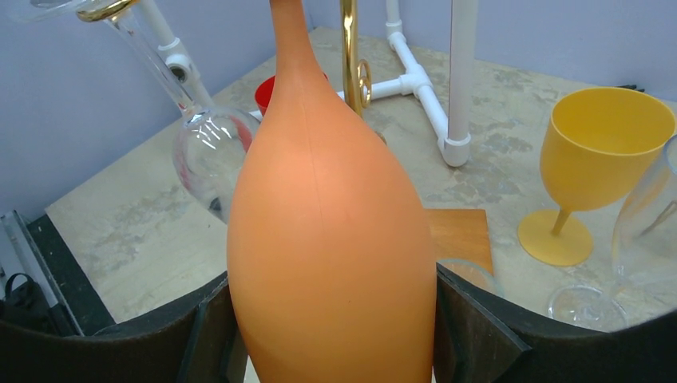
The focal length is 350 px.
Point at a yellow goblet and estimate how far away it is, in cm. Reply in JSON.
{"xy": [612, 124], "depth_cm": 29.6}
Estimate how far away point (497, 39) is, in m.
0.599
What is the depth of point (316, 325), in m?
0.088
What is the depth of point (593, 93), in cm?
29.0
